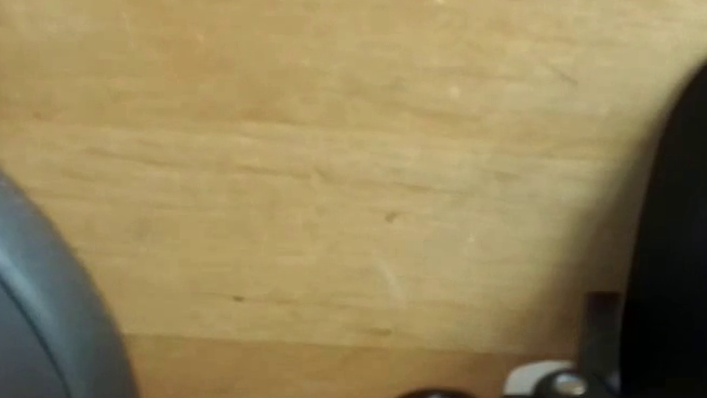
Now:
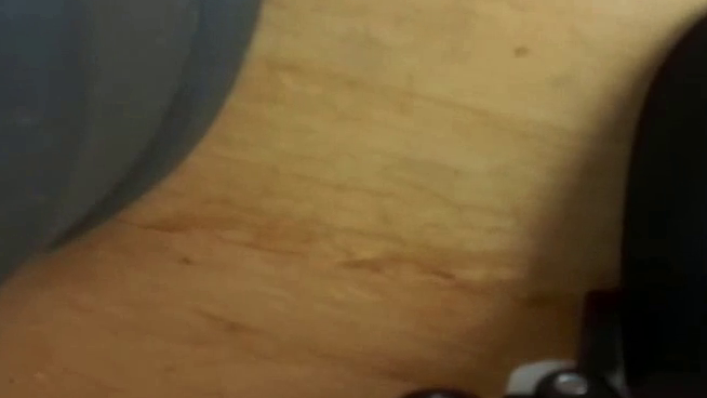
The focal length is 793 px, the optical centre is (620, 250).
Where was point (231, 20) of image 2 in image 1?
out of view
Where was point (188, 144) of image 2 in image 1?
out of view
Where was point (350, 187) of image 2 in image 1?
out of view
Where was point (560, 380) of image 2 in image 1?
on the gripper
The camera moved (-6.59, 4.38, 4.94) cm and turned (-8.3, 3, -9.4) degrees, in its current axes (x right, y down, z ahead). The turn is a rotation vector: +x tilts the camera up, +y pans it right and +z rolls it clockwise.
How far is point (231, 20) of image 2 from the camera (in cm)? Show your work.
Match in image 1: out of view, so can't triangulate
Depth ≈ 12.9 cm
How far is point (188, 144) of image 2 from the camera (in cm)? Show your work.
Match in image 1: out of view, so can't triangulate
Depth ≈ 14.6 cm
